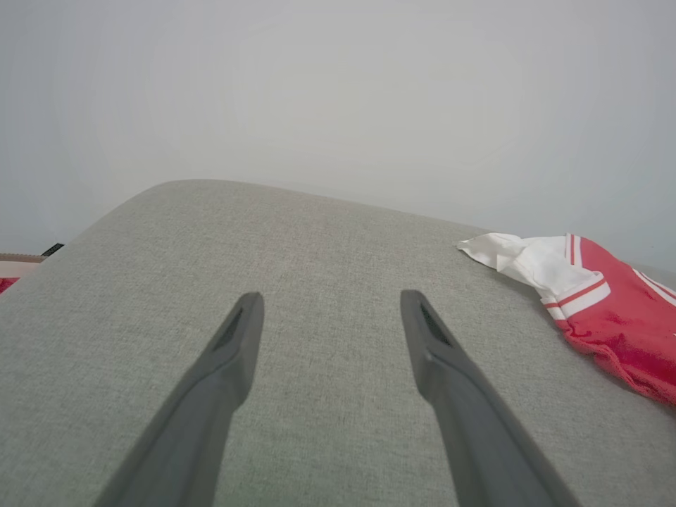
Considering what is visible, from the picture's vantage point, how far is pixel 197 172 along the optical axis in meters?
0.576

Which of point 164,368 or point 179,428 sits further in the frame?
point 164,368

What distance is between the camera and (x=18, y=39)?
46.1 cm

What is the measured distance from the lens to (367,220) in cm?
37.2

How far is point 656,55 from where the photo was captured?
0.434 meters

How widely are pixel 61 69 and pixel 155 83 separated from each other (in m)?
0.143

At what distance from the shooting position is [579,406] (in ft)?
0.708

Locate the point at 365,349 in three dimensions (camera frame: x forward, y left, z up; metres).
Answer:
(0.230, -0.018, -0.063)

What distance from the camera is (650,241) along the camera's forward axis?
60.1cm

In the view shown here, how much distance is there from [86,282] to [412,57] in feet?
1.498

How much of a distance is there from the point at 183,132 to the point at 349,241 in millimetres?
375

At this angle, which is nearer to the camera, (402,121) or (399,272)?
(399,272)

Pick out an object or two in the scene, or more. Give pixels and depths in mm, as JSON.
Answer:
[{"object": "garment", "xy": [661, 331], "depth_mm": 264}]

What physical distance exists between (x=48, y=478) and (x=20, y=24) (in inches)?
23.81

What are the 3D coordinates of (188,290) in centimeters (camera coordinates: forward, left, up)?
(26.0, 11.3, -2.8)

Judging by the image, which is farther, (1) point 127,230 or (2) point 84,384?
(1) point 127,230

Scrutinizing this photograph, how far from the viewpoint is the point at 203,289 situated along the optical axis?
0.858 ft

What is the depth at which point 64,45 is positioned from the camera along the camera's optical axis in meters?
0.465
